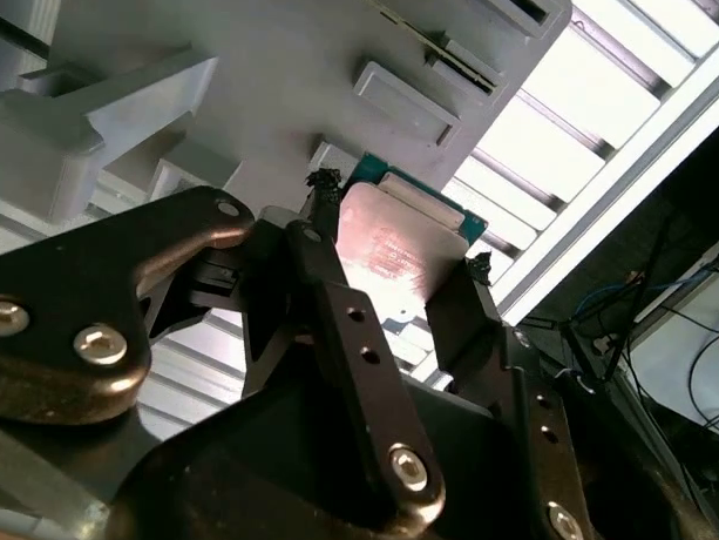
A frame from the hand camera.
nearest to cam (point column 663, row 267|point column 603, row 98): point column 603, row 98
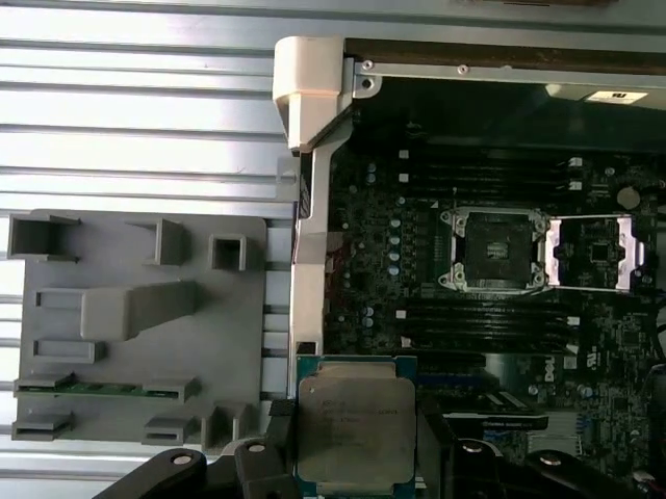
nearest to cam (point column 293, row 306|point column 252, row 406): point column 293, row 306
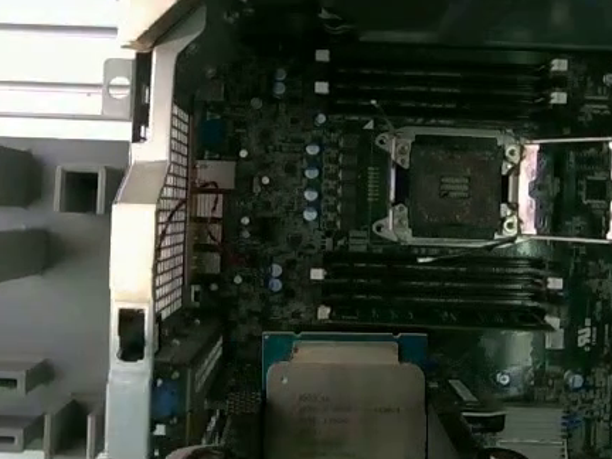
nearest to cam (point column 582, row 132|point column 310, row 449): point column 310, row 449
